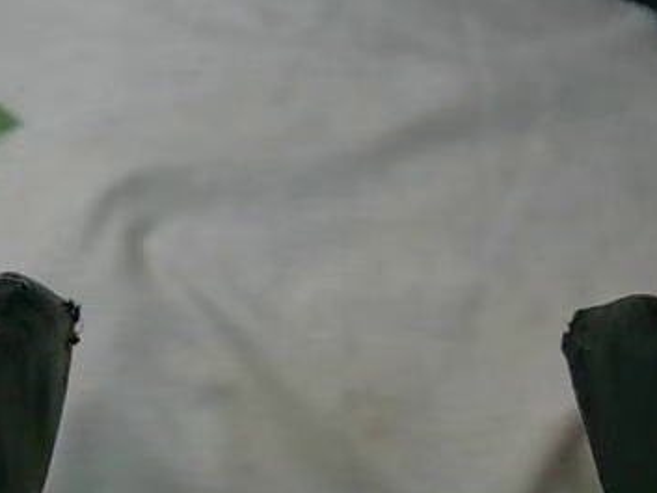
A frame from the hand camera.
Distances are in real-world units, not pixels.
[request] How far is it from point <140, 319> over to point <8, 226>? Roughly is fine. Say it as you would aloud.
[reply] Fifty-five millimetres.
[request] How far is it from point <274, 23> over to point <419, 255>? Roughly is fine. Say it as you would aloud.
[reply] Ninety-nine millimetres.
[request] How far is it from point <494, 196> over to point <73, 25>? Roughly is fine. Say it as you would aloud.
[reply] One hundred sixty millimetres.
